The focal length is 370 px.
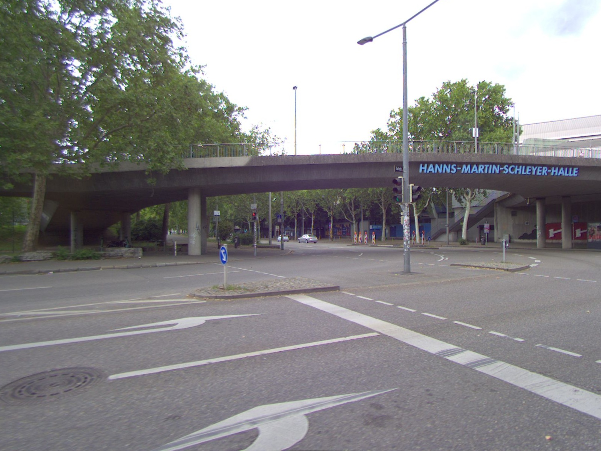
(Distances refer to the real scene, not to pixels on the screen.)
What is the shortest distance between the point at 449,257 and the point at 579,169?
16469mm

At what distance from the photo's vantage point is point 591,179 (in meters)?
29.0

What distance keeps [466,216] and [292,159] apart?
4379 cm

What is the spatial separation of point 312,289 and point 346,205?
59923 mm

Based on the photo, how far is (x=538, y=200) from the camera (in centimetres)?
3878

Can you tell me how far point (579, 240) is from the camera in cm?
4279

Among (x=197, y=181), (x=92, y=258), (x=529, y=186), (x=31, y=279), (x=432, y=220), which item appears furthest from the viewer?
(x=432, y=220)

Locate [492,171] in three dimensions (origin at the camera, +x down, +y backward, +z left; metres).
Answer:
(-3.76, -26.26, -13.91)

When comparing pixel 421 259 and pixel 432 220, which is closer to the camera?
pixel 421 259

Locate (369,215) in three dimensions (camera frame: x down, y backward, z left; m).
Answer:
(-1.93, -71.67, -13.54)

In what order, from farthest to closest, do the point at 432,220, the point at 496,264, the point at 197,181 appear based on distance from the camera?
1. the point at 432,220
2. the point at 197,181
3. the point at 496,264

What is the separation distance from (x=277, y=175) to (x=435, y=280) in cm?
1525

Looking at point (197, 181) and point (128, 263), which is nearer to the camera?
point (128, 263)

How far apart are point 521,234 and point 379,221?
93.4 feet

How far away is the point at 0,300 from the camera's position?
7542mm

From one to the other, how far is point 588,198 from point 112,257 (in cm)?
4942

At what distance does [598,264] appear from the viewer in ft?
50.3

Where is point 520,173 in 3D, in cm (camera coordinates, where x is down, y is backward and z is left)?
(-369, -2665, -1626)

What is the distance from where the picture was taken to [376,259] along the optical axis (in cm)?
1807

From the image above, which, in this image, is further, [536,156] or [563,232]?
[563,232]

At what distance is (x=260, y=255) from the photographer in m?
22.4

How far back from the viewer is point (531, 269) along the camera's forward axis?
1335cm

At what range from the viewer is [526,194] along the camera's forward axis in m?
39.6
